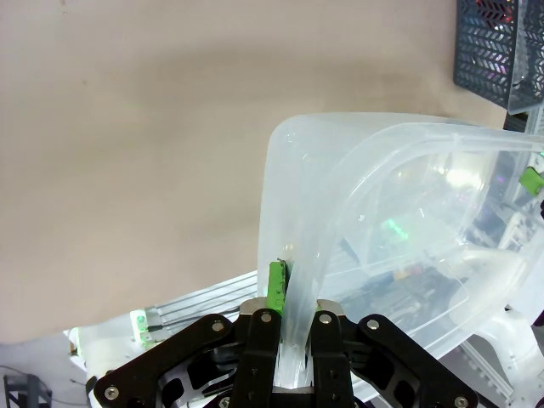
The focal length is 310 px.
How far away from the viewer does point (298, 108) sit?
373 mm

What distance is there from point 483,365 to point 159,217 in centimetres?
312.2

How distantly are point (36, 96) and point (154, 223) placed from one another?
8.38 inches

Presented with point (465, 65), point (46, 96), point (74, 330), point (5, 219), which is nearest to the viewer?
point (46, 96)

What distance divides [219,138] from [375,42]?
0.249 m

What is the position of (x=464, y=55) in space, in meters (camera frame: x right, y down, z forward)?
(0.331, -0.262, 0.410)

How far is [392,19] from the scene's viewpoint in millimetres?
351

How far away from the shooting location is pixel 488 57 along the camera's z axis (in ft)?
1.194

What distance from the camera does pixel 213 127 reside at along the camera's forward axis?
0.341 m

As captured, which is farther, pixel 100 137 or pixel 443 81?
pixel 443 81

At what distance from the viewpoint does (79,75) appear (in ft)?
0.802

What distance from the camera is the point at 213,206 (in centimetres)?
39.8

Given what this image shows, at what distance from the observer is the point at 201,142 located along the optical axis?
34.5 centimetres

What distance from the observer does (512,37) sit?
302 mm

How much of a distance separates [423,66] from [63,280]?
0.630 metres

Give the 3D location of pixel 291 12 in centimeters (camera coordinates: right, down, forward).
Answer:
(2.2, -22.2, 30.0)

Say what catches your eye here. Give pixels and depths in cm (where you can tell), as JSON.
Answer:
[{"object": "dark basket", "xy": [501, 47], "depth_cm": 32.9}, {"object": "tub wall", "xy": [285, 195]}]

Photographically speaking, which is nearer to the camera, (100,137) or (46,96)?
(46,96)
